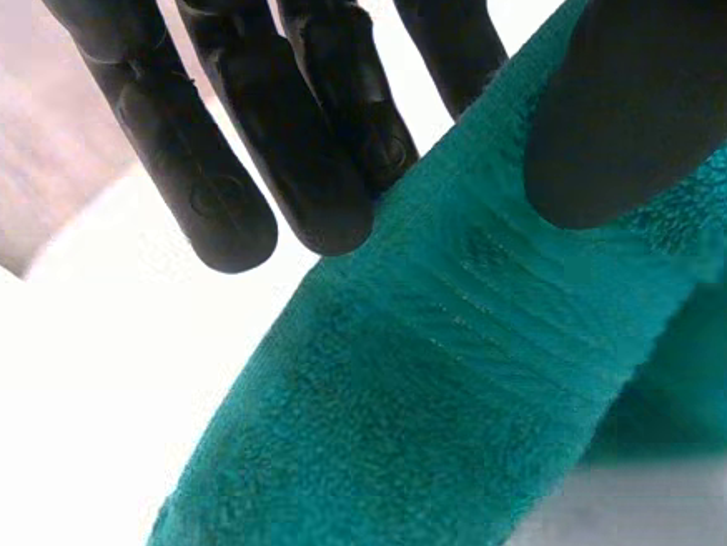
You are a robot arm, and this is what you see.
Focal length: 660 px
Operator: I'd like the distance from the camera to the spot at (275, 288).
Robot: That's 45.9 cm.
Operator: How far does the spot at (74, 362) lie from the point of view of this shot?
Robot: I'd say 51.6 cm.
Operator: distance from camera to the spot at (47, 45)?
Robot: Roughly 61.6 cm.
